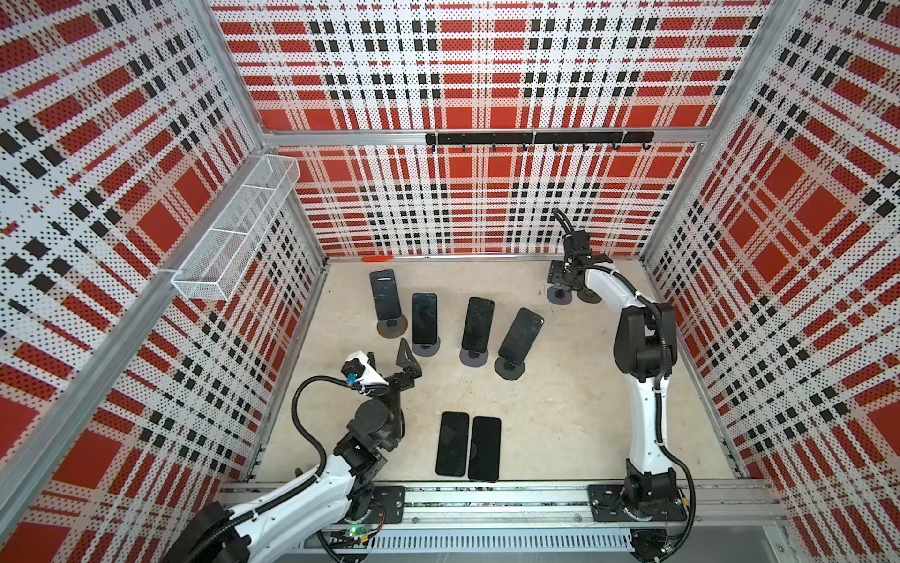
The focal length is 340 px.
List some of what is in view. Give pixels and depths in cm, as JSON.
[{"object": "black hook rail", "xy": [462, 139], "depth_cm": 89.0}, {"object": "white wire mesh basket", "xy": [209, 268], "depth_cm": 69.5}]
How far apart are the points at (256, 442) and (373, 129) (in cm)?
87.0
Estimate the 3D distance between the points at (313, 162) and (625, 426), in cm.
110.4
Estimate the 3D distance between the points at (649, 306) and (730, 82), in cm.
64.1
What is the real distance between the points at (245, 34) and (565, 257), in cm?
87.5
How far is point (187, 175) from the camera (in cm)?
68.9
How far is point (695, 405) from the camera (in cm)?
92.8
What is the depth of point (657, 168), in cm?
100.5
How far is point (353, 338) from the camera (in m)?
1.030
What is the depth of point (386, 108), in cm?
86.9
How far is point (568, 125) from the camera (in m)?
0.912
